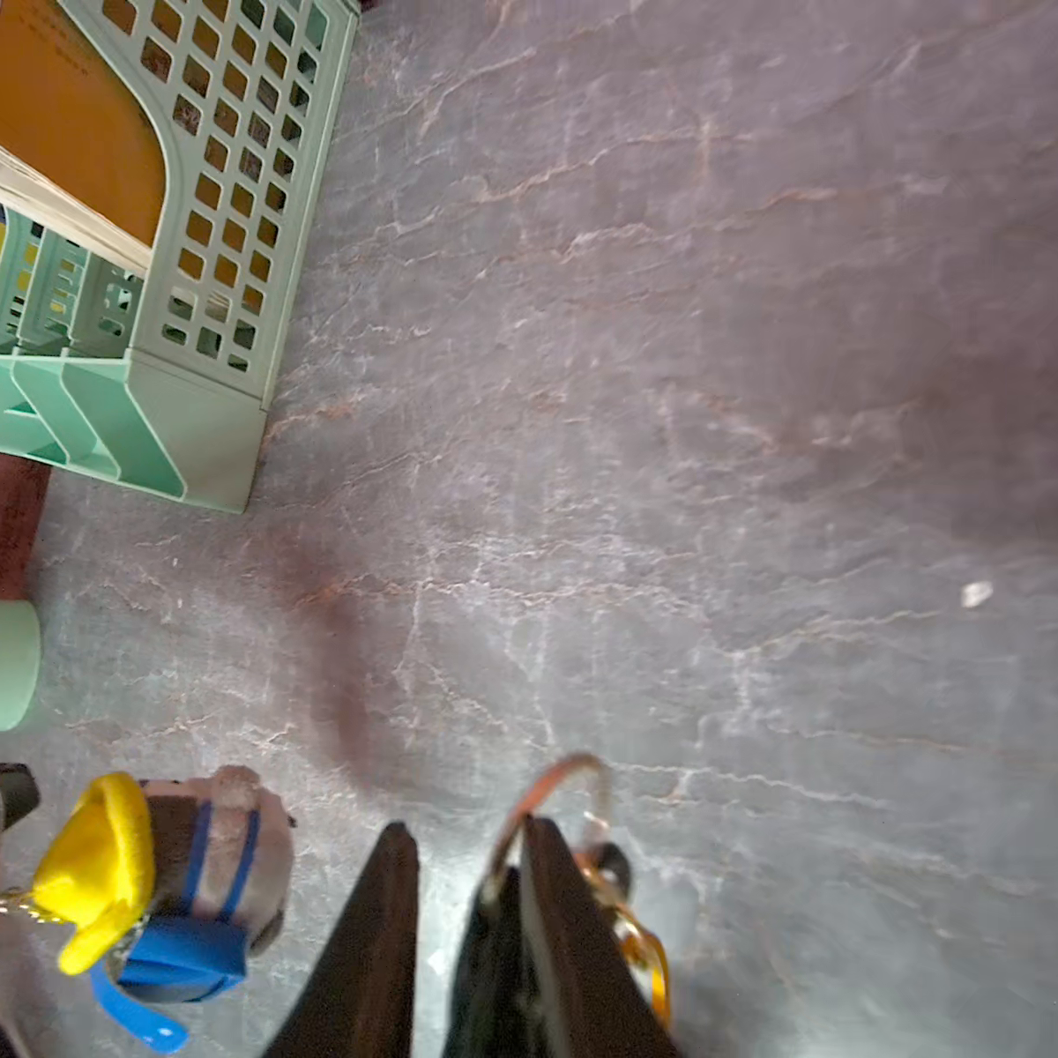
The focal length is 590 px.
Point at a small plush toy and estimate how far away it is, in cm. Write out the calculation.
Position in the image: (167, 861)
Endpoints: (79, 801), (249, 954)
Size in pixels = √((249 - 79)² + (954 - 801)²) = 229 px
Actual size ≈ 7.8 cm
Depth = focal length · actual size / size in pixels = 590 · 7.8 / 229 = 20.1 cm
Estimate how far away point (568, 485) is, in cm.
25.9
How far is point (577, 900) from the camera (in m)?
0.075
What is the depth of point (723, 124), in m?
0.245
